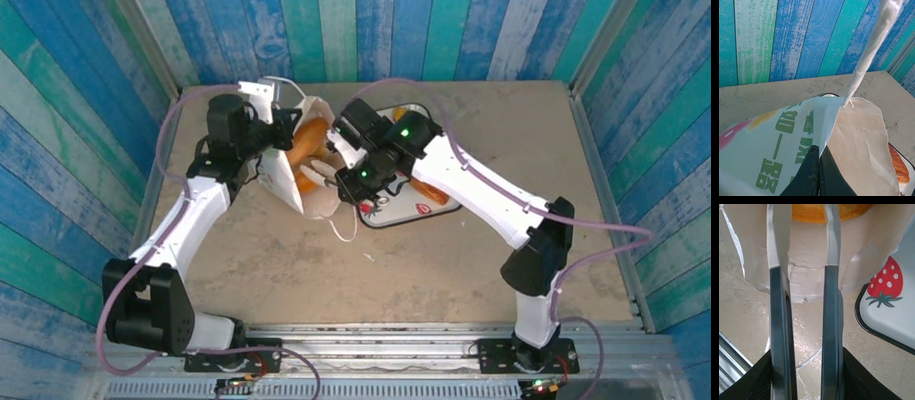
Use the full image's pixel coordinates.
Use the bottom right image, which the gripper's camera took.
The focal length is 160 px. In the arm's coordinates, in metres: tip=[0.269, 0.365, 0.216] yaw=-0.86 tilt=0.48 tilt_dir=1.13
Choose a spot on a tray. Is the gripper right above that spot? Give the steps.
Tray: pixel (909, 326)
Going straight down, the gripper lands at: (831, 313)
Error right in the picture ≈ 0.131 m
Error up in the picture ≈ -0.020 m
Picture right, in the arm's axes = (cos(yaw), sin(yaw)) = (cos(-0.86), sin(-0.86)) = (0.652, -0.758)
Picture up, in the arm's axes = (-sin(yaw), cos(yaw)) = (0.758, 0.652)
Move = error right * picture right + error up * picture up = 0.131 * (0.652, -0.758) + (-0.020) * (0.758, 0.652) = (0.070, -0.112) m
Goal = tip + move = (0.269, 0.365) + (0.070, -0.112) = (0.339, 0.253) m
Distance to move = sqrt(0.070^2 + (-0.112)^2) = 0.132 m
Lined up (within 0.02 m)? 0.132 >= 0.02, so no
